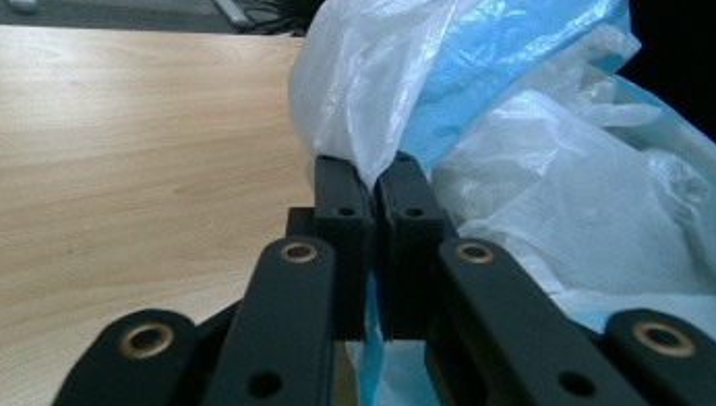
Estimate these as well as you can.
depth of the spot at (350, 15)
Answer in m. 0.137
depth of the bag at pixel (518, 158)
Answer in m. 0.164
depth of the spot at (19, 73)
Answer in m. 0.334
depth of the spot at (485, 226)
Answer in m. 0.164
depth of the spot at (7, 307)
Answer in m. 0.227
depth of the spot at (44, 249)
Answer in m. 0.256
